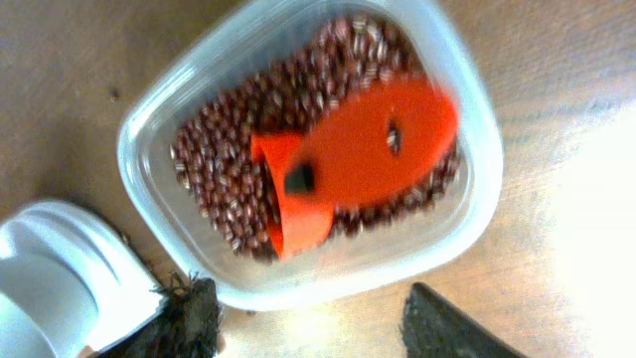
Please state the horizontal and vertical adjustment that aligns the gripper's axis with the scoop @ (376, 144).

Right by 22 millimetres and up by 34 millimetres.

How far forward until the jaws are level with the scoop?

40 millimetres.

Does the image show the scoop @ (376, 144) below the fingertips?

No.

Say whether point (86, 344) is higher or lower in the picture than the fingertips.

Lower.

